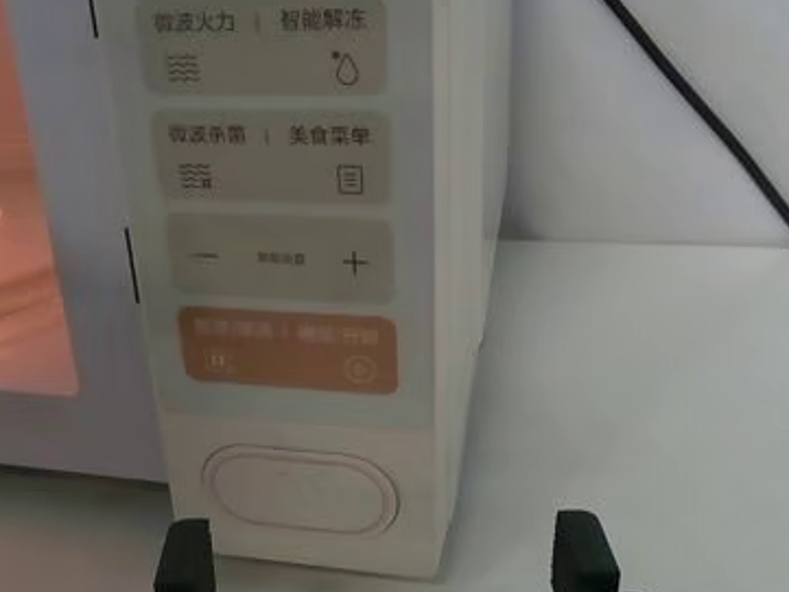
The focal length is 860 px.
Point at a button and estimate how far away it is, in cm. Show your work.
Pixel: (331, 492)
Opposite edges: (205, 480), (396, 500)
Size in pixels = √((396 − 205)² + (500 − 480)²) = 192 px
True size ≈ 5.6 cm
Depth = focal length × true size / size in pixels = 860 × 5.6 / 192 = 25.1 cm
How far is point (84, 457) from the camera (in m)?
0.262
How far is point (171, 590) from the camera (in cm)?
15.7
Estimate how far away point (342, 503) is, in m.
0.245
